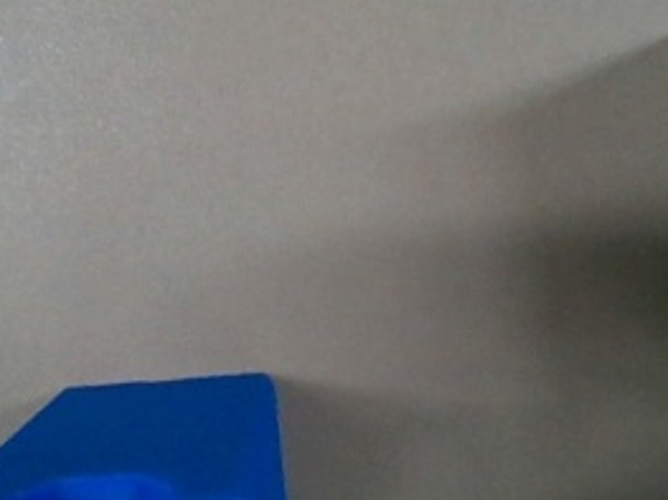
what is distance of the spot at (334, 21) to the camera 19.7 centimeters.
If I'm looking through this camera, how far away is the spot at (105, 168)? 19.7 centimeters.
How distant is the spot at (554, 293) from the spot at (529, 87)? 4.2 centimeters.
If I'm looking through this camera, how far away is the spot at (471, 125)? 19.9 centimeters.
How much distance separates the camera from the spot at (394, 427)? 20.3 centimeters.
